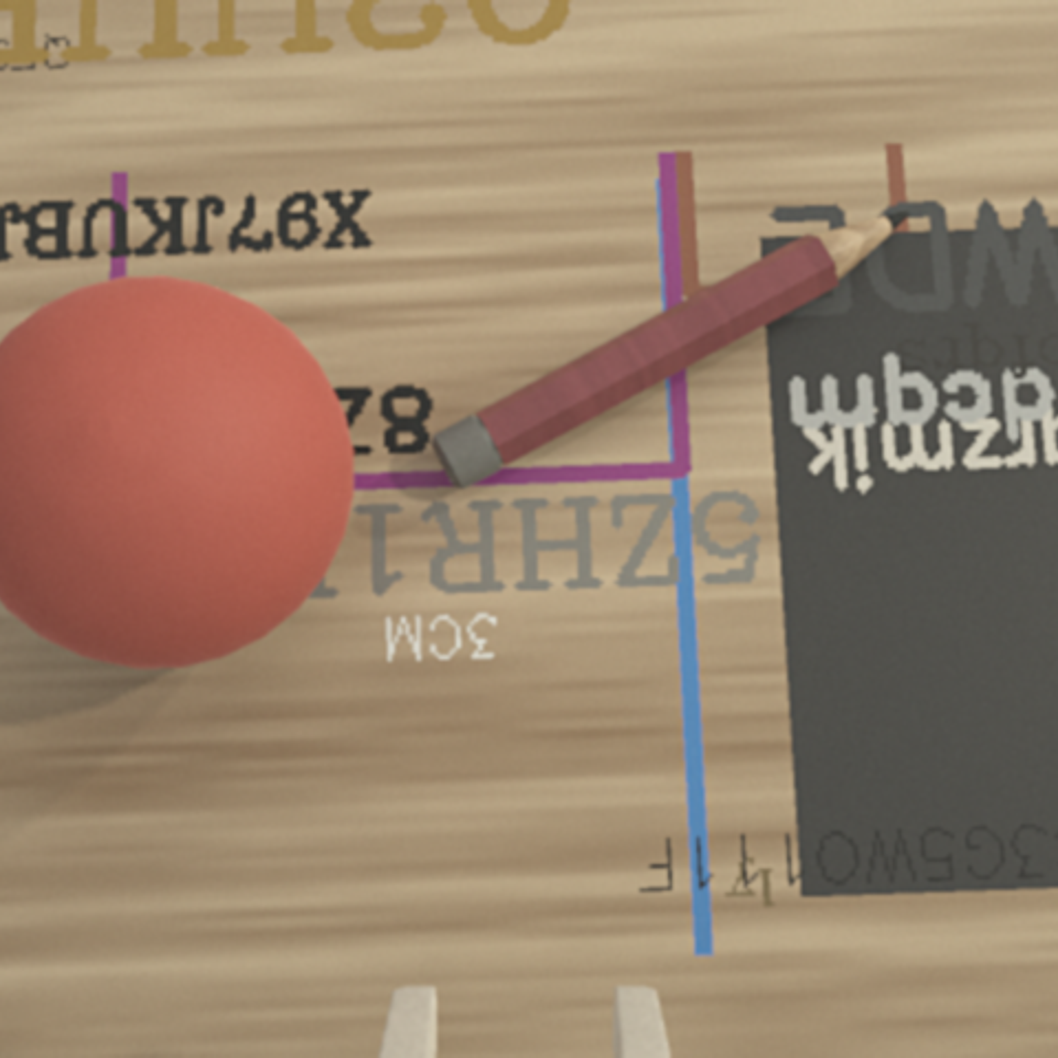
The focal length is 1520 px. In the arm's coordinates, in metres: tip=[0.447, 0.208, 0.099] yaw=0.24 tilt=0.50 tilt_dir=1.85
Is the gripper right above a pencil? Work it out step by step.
Pencil: at (653, 351)
Spot straight below the gripper: (535, 949)
Error right in the picture ~ 0.019 m
Error up in the picture ~ 0.093 m
Picture right, in the arm's axes = (cos(yaw), sin(yaw)) = (cos(0.24), sin(0.24)) = (0.971, 0.238)
Picture up, in the arm's axes = (-sin(yaw), cos(yaw)) = (-0.238, 0.971)
Move = error right * picture right + error up * picture up = 0.019 * (0.971, 0.238) + 0.093 * (-0.238, 0.971) = (-0.004, 0.095) m
New position = tip + move = (0.447, 0.208) + (-0.004, 0.095) = (0.443, 0.303) m
Distance to move = sqrt((-0.004)**2 + 0.095**2) = 0.095 m
Lined up (within 0.02 m)? 0.095 >= 0.02, so no
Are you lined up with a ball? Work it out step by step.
Ball: at (150, 472)
Spot straight below the gripper: (535, 949)
Error right in the picture ~ -0.048 m
Error up in the picture ~ 0.064 m
Picture right, in the arm's axes = (cos(yaw), sin(yaw)) = (cos(0.24), sin(0.24)) = (0.971, 0.238)
Picture up, in the arm's axes = (-sin(yaw), cos(yaw)) = (-0.238, 0.971)
Move = error right * picture right + error up * picture up = -0.048 * (0.971, 0.238) + 0.064 * (-0.238, 0.971) = (-0.062, 0.051) m
New position = tip + move = (0.447, 0.208) + (-0.062, 0.051) = (0.385, 0.259) m
Distance to move = sqrt((-0.062)**2 + 0.051**2) = 0.080 m
Lined up (within 0.02 m)? 0.080 >= 0.02, so no
